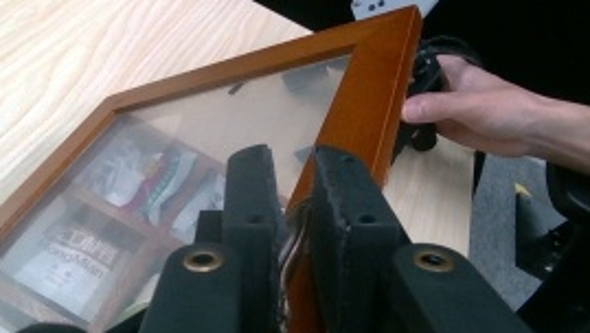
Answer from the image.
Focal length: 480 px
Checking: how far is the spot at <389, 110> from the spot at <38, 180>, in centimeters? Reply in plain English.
~20.2 cm

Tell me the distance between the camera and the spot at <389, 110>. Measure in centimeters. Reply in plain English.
Its depth is about 16.4 cm.

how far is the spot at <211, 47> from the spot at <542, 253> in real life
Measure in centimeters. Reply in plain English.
Roughly 143.9 cm in a straight line.

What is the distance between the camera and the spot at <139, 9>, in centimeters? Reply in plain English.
It's about 44.5 cm away.

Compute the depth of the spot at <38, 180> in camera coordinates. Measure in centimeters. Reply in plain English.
It's about 25.7 cm away.

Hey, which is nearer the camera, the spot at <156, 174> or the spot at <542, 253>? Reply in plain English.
The spot at <156, 174> is closer.

